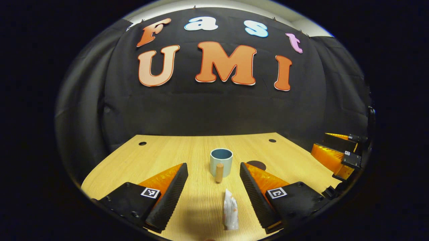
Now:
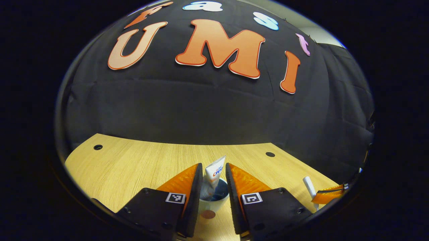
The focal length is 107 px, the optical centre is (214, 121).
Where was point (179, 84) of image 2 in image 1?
[201, 95]
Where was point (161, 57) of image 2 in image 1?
[184, 78]
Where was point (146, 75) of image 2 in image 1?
[177, 90]
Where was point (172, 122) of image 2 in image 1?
[199, 120]
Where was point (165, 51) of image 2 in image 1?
[185, 72]
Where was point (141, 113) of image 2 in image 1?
[177, 116]
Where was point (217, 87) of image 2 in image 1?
[225, 94]
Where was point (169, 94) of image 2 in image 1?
[195, 102]
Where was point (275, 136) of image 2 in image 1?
[278, 126]
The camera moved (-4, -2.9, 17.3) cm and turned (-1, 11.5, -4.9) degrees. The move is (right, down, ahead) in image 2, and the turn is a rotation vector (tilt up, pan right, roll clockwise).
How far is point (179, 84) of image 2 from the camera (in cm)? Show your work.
Same point in image 1: (201, 95)
Lens distortion: too large to triangulate
Estimated depth ≈ 29.7 cm
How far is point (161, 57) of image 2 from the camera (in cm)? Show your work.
Same point in image 1: (184, 78)
Lens distortion: too large to triangulate
Estimated depth ≈ 24.7 cm
